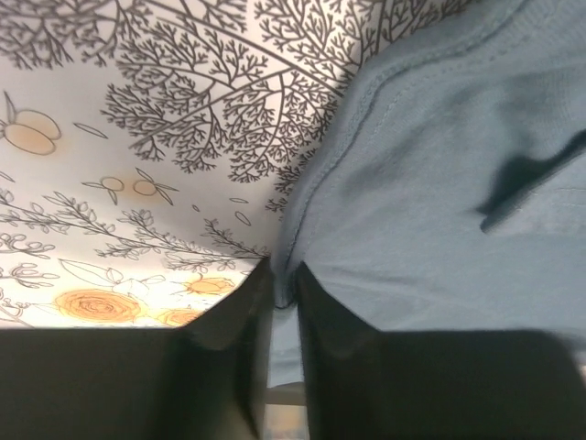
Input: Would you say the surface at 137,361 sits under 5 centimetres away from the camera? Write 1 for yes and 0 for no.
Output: 1
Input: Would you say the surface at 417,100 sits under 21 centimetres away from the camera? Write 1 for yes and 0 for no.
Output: 1
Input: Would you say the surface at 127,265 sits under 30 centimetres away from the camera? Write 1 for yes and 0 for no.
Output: 1
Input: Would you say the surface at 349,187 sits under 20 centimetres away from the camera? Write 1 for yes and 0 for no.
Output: 1
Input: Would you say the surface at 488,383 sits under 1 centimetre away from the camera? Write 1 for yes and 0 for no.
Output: 0
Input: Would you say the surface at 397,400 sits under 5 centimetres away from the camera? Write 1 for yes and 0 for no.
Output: 1
